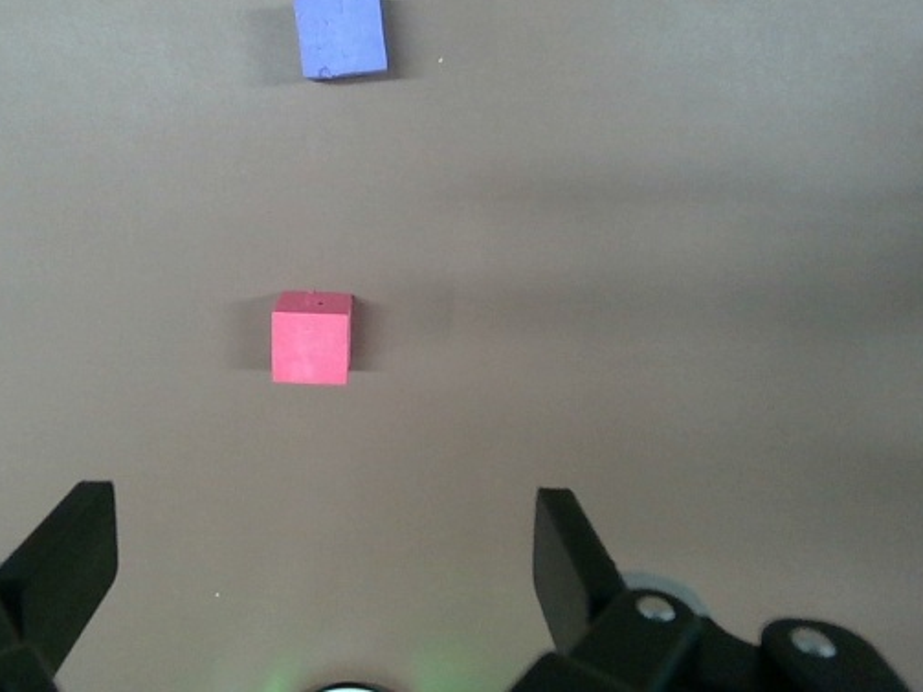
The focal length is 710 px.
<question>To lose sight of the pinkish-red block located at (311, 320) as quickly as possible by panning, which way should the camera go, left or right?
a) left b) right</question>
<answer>b</answer>
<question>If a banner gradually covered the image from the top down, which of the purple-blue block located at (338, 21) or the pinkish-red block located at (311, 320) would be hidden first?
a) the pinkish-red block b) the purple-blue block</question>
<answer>b</answer>
